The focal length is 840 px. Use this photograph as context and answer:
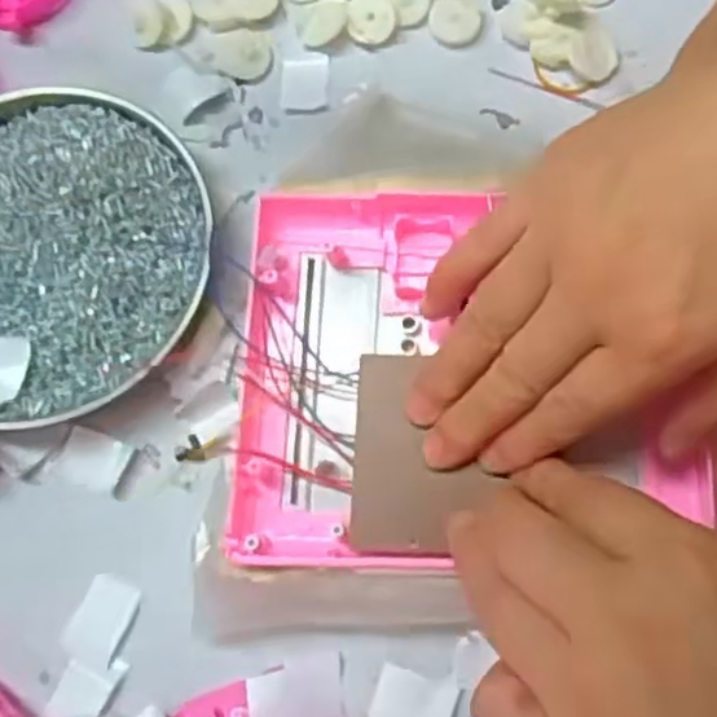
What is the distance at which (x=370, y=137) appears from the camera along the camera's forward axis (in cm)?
35.6

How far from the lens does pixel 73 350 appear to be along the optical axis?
351mm

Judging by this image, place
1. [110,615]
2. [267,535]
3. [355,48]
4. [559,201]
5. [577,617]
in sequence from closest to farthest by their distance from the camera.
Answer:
[577,617]
[559,201]
[267,535]
[110,615]
[355,48]

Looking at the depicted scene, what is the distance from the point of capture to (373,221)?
313 mm

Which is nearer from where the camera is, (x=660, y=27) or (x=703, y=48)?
(x=703, y=48)

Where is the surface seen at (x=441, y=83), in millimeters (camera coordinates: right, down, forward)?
(38, -122, 364)

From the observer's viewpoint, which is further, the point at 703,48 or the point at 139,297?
the point at 139,297

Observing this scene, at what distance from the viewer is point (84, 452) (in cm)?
34.6

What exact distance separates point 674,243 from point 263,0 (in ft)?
0.815

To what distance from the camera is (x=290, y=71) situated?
370mm

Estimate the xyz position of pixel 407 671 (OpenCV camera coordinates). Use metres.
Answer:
(0.019, 0.114, 0.312)

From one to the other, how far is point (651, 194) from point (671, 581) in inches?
3.92

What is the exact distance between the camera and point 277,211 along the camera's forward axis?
31.2 centimetres

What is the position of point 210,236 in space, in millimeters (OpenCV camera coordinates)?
(-58, -50, 349)

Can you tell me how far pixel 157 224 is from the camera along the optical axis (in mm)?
354

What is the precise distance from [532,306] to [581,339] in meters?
0.018

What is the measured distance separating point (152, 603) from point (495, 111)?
9.51 inches

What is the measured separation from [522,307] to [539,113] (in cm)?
14.1

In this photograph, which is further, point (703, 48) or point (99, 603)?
point (99, 603)

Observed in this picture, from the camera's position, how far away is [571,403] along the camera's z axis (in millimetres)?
247

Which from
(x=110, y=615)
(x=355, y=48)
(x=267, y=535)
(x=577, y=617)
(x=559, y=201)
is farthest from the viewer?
(x=355, y=48)

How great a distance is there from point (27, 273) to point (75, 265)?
0.019 meters

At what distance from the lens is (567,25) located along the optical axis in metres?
0.354
